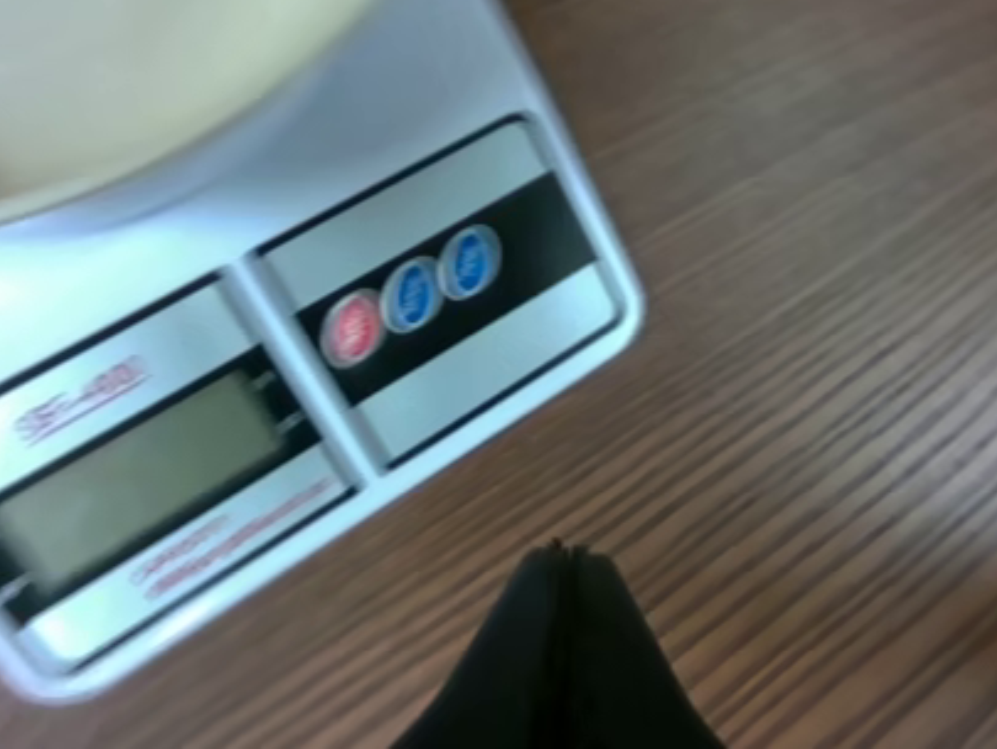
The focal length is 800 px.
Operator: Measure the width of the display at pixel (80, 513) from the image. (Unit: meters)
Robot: 0.018
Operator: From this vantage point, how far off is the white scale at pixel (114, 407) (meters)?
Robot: 0.153
